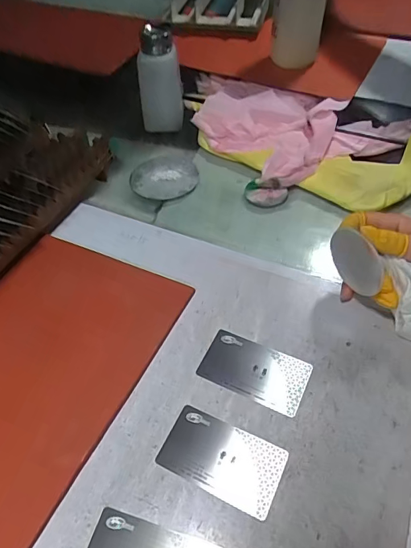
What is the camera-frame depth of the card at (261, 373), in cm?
36.4
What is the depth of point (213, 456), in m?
0.319
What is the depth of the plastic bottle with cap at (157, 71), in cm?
56.4
